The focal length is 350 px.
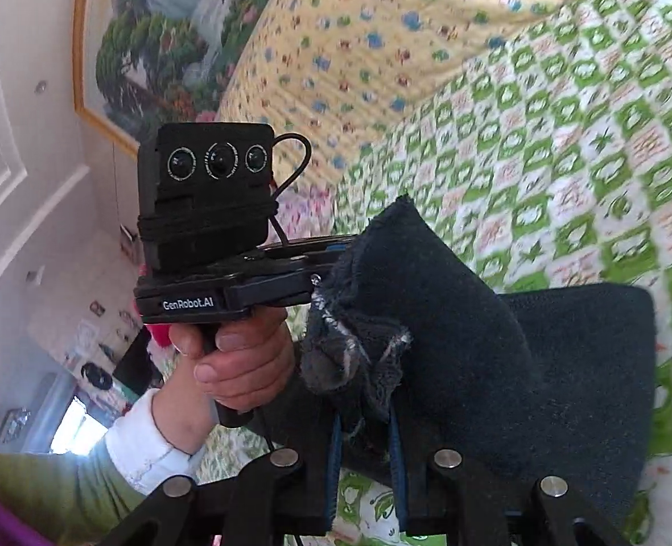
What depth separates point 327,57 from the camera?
0.572m

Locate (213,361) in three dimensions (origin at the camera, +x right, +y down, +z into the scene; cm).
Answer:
(-6.3, 4.4, 16.8)

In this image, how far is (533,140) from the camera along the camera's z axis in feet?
1.037

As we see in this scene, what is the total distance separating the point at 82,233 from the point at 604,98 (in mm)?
3226

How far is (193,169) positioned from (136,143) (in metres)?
1.710

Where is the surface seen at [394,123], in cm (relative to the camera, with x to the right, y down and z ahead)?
(11.0, -29.5, 63.5)

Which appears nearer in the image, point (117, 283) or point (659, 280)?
point (659, 280)

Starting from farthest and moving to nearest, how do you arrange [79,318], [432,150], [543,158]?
1. [79,318]
2. [432,150]
3. [543,158]

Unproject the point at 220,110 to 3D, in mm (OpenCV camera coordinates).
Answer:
(-420, -587, 1112)

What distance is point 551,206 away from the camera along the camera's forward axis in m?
0.243

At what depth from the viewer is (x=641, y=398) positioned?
9.7 centimetres

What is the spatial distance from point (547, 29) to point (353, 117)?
41.7cm

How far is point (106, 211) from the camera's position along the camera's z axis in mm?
2341

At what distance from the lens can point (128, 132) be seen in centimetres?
142.0

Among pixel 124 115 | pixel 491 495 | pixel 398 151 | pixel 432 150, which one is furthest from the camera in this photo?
pixel 124 115

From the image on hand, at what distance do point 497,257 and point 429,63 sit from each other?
1.375 ft

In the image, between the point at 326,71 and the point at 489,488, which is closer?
the point at 489,488

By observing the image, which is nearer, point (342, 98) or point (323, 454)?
point (323, 454)

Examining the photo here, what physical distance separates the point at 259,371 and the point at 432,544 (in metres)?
0.140

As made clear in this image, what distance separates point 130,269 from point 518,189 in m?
3.253

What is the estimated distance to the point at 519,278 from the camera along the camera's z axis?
23.0cm

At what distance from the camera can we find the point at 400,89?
1.868ft

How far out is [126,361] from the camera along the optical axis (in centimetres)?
250.3
